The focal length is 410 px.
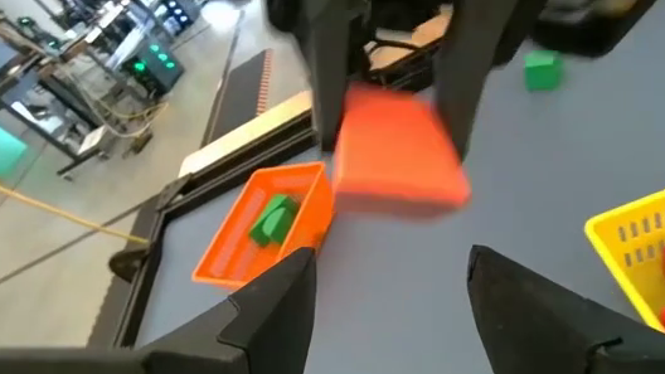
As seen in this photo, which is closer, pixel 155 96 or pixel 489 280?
pixel 489 280

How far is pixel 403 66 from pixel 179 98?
4018mm

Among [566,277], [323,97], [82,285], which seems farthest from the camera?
[82,285]

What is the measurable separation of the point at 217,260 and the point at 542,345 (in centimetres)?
41.5

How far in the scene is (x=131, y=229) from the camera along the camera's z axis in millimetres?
2837

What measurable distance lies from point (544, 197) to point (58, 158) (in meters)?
5.64

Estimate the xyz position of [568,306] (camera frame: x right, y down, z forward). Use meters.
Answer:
(0.041, 0.021, 0.068)

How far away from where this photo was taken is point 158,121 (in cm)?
408.5

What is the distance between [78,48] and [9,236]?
1.95 metres

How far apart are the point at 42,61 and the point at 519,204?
477.6cm

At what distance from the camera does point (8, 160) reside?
15.383 ft

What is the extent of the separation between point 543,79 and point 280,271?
0.42 metres

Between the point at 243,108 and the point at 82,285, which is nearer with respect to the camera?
the point at 82,285

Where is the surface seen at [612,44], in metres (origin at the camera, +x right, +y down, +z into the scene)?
(0.113, -0.058, 0.159)

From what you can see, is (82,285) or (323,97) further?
(82,285)

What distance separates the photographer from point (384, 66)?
0.59 metres

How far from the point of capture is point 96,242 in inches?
118.57

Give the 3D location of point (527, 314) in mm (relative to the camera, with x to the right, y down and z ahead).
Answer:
(36, 24, 73)

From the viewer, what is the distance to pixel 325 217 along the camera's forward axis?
0.45m

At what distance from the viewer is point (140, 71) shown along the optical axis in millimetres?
4402

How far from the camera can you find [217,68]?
13.740ft

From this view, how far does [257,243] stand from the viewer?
0.48m

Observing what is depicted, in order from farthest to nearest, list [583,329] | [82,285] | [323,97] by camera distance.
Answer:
[82,285] → [323,97] → [583,329]
